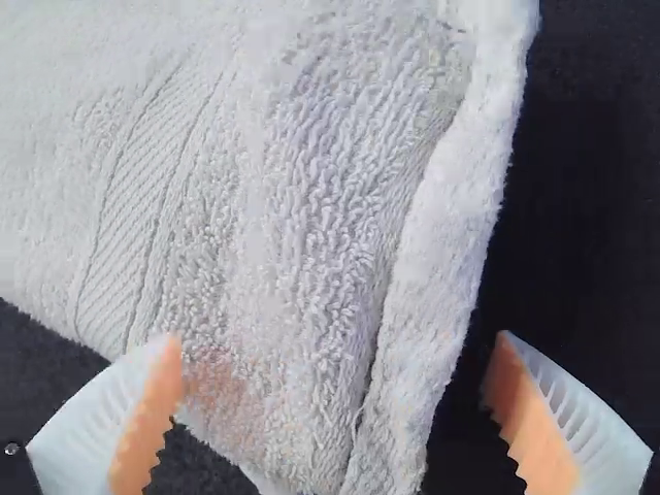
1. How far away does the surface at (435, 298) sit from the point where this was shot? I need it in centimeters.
9.7 centimeters
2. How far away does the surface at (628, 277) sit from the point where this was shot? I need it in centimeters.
10.8 centimeters
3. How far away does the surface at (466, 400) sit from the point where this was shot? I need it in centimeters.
12.0 centimeters
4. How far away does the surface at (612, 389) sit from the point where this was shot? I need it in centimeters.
10.7 centimeters
